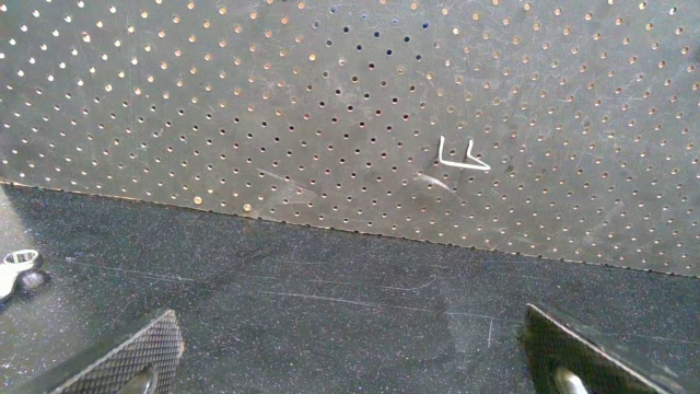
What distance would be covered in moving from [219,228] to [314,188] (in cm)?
10.5

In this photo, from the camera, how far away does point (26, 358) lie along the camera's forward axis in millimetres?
224

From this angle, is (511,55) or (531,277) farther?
(531,277)

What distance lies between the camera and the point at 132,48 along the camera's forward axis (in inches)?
12.13

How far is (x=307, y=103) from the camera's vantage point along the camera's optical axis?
1.067 feet

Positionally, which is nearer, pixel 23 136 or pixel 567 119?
pixel 567 119

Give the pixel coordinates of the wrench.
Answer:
(16, 266)

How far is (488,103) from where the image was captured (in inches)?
12.63

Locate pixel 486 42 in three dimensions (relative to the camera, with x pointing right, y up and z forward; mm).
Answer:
(121, 132, 298)

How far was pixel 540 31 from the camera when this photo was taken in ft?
0.961

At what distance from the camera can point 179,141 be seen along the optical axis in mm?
346

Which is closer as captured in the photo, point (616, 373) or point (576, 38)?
point (616, 373)

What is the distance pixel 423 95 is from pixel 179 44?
0.219 m

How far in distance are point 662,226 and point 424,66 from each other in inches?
12.16

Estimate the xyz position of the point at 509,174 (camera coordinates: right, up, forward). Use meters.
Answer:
(0.166, 0.023, 0.351)

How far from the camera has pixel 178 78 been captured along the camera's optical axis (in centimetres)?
31.9

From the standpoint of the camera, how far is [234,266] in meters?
0.318

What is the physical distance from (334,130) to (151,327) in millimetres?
269
